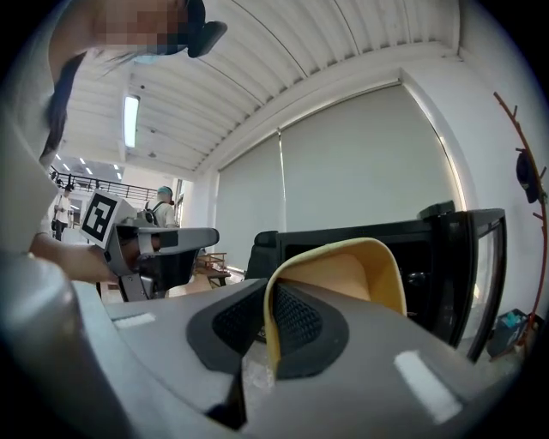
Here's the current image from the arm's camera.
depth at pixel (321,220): 130 centimetres
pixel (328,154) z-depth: 129 centimetres
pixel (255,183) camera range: 199 centimetres
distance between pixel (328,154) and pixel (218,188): 235 centimetres
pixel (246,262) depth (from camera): 193 centimetres
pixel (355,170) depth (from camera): 111 centimetres
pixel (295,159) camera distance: 157 centimetres
